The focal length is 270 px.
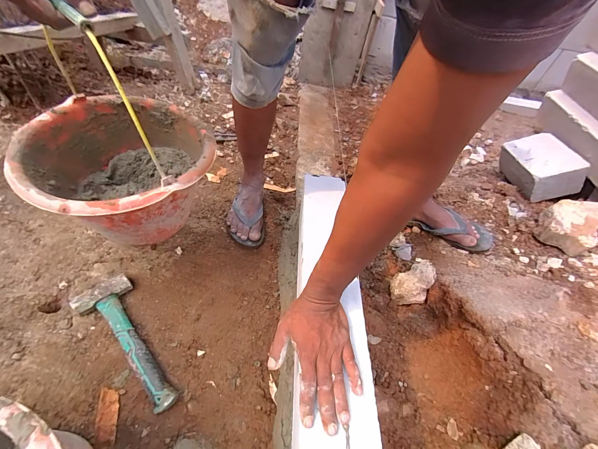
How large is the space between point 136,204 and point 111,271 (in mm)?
312

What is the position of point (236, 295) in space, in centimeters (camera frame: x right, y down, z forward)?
(-15.1, 17.2, 64.6)

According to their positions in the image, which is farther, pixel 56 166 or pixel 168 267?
pixel 168 267

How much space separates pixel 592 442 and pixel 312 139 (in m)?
1.156

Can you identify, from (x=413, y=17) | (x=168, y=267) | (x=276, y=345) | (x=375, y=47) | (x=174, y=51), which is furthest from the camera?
(x=375, y=47)

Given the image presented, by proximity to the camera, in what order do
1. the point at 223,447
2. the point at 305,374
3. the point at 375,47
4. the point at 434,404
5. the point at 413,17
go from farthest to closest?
the point at 375,47 > the point at 434,404 > the point at 223,447 > the point at 413,17 > the point at 305,374

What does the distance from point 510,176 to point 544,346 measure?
0.632m

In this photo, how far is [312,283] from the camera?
38.1 cm

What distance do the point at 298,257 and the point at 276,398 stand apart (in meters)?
0.314

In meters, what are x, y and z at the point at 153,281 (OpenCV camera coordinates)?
(-0.341, 0.133, 0.626)

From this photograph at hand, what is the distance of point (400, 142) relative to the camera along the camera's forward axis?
0.751ft

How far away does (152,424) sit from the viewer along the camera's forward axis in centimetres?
47.3

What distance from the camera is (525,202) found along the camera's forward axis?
2.831 feet

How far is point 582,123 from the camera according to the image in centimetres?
78.5

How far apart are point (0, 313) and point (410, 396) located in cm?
85.2

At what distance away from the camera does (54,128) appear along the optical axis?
1.550 ft

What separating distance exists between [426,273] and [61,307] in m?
0.833

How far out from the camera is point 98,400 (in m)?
0.483

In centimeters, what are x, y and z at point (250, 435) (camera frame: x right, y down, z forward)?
(-9.0, 39.0, 49.6)

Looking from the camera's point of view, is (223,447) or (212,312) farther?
(212,312)

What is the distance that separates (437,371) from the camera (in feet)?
1.924

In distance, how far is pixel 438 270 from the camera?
2.296ft

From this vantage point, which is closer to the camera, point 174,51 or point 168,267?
point 168,267
